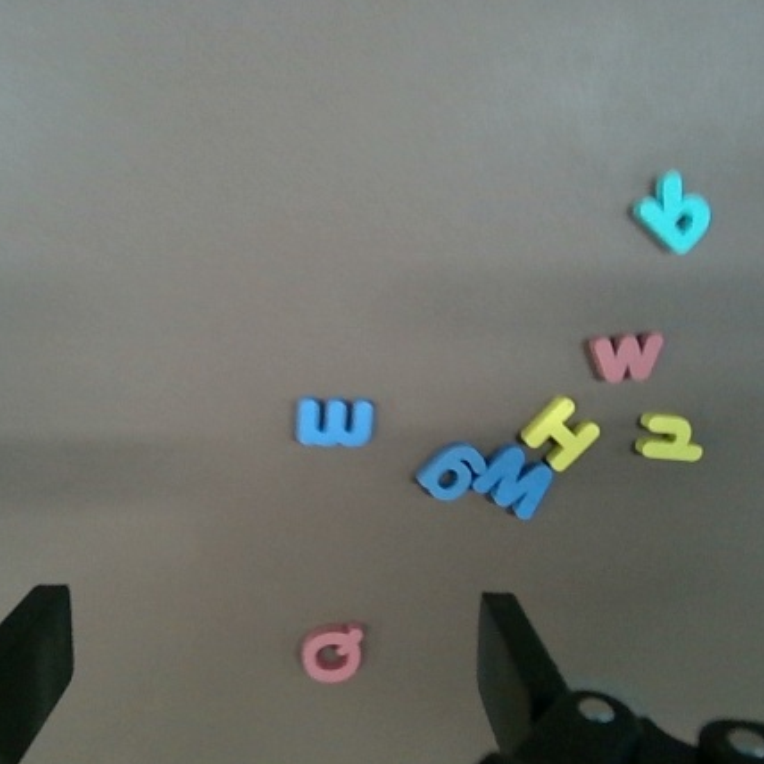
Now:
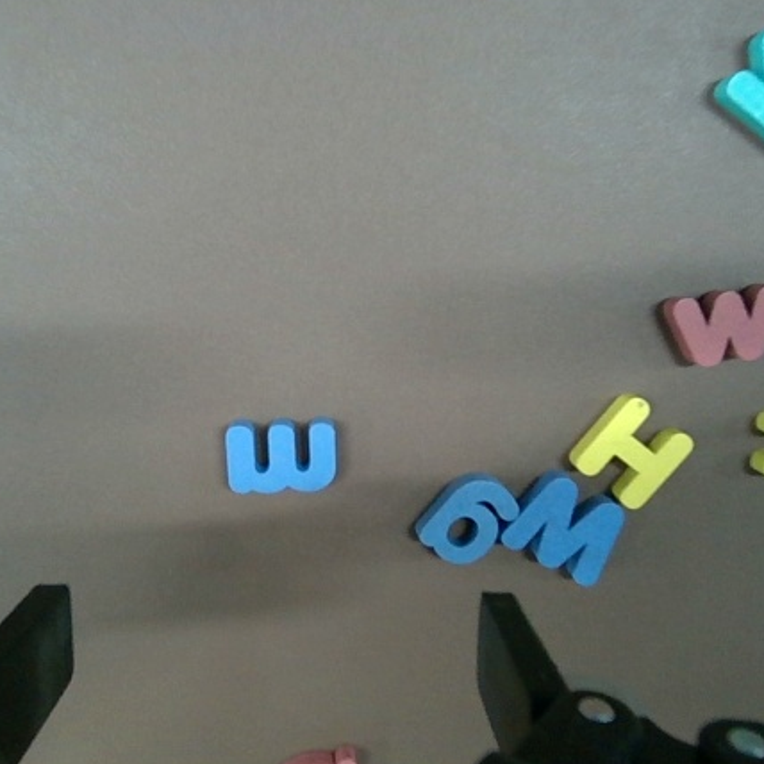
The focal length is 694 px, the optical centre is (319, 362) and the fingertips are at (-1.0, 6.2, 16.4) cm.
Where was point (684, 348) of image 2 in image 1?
[599, 370]
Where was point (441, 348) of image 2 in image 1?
[444, 356]
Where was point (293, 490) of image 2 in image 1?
[341, 445]
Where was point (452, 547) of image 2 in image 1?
[440, 489]
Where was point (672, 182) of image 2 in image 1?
[600, 261]
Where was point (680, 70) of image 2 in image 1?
[612, 193]
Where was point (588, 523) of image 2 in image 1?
[529, 479]
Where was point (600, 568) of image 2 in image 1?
[534, 509]
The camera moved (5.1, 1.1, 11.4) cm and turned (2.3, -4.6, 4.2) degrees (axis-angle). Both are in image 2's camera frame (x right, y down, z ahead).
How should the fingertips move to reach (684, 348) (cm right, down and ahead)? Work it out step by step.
In image 1: (599, 370)
Lens distortion: small
Without the rotation = (599, 370) rotated by (-2.3, 4.6, -4.2) degrees = (667, 375)
Shift in y = 375 - 348 = 27 px
Pixels from centre = 375 - 362 = 13 px
Depth = (focal length * move down - pixels from centre * move ahead) / shift = (694 * 1.1 - 13 * 11.4) / 27 = (763.4 - 148.2) / 27 = 615.2 / 27 = 22.8 cm
Right of the camera = (x - centre x) * depth / focal length = (684 - 319) * 22.8 / 694 = 12.0 cm
Down from the camera = (y - centre y) * depth / focal length = (348 - 362) * 22.8 / 694 = -0.5 cm
Offset = (right, down, depth) - fingertips = (12.0, -0.5, 22.8) - (-1.0, 6.2, 16.4) = (13.0, -6.7, 6.4) cm
Would closing now pinch that exact spot? no
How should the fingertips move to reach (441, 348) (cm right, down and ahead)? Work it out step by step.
In image 1: (444, 356)
Lens distortion: small
Without the rotation = (444, 356) rotated by (-2.3, 4.6, -4.2) degrees = (503, 373)
Shift in x = 503 - 441 = 62 px
Pixels from centre = 503 - 319 = 184 px
Depth = (focal length * move right - pixels from centre * move ahead) / shift = (694 * 5.1 - 184 * 11.4) / 62 = (3539.4 - 2097.6) / 62 = 1441.8 / 62 = 23.3 cm
Right of the camera = (x - centre x) * depth / focal length = (441 - 319) * 23.3 / 694 = 4.1 cm
Down from the camera = (y - centre y) * depth / focal length = (348 - 362) * 23.3 / 694 = -0.5 cm
Offset = (right, down, depth) - fingertips = (4.1, -0.5, 23.3) - (-1.0, 6.2, 16.4) = (5.1, -6.7, 6.9) cm
Would closing now pinch that exact spot? no
